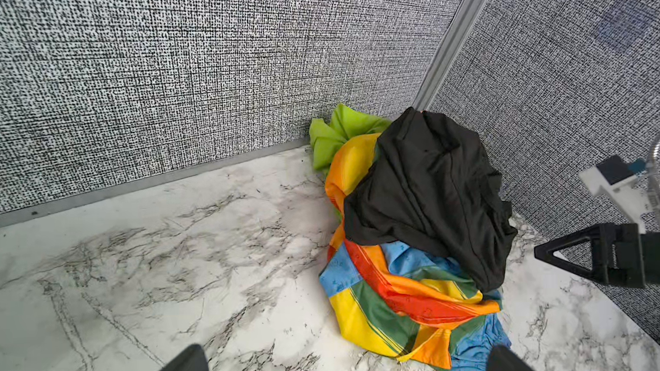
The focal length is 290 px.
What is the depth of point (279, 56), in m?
0.488
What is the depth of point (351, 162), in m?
0.472
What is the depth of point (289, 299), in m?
0.388
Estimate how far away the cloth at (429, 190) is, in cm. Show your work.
Real span ≈ 19.7 cm
Endpoints: (370, 168), (507, 219)
Span in the image = √((507 - 370)² + (219 - 168)²) = 146 px
Distance from the camera = focal length · real span / span in the image = 290 · 19.7 / 146 = 39.1 cm
